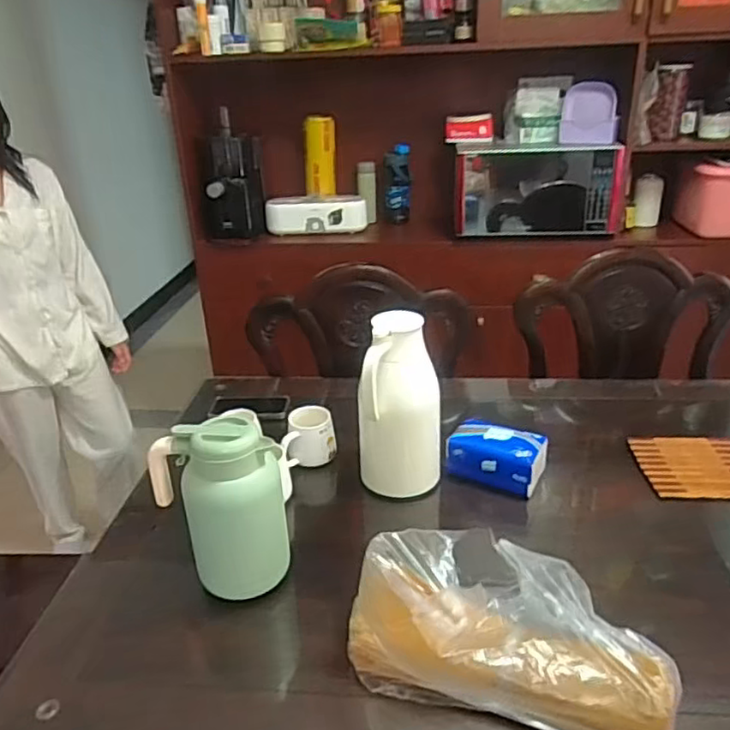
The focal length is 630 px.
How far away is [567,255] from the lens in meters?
2.08

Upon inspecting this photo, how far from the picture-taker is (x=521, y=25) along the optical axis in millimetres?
1924

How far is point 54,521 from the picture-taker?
207.8 centimetres

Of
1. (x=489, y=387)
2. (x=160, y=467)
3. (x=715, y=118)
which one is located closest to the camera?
(x=160, y=467)

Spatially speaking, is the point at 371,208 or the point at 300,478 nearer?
the point at 300,478

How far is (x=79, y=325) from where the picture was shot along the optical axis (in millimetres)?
1874

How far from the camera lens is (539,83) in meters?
2.05

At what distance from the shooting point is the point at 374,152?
2.32 meters

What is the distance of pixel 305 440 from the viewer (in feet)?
3.84

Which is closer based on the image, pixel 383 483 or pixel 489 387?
pixel 383 483

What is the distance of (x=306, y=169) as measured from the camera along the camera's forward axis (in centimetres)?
229.1

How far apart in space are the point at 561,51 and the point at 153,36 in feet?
4.16

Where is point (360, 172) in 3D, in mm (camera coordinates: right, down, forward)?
(-17, -714, 2325)

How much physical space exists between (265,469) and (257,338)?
730mm

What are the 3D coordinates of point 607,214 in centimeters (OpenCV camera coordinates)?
(77.1, -47.9, 199.6)

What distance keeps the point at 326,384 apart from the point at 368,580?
0.93 meters

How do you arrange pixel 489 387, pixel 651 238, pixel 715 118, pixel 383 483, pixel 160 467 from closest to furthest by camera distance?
1. pixel 160 467
2. pixel 383 483
3. pixel 489 387
4. pixel 715 118
5. pixel 651 238

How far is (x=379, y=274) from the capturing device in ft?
5.20

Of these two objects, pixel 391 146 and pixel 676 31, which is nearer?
pixel 676 31

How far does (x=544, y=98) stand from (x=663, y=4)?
1.311 ft

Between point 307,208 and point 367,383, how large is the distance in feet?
4.32

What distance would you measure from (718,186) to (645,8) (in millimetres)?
595

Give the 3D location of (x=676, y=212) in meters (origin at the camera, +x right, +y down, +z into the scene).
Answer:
(1.083, -0.529, 2.179)
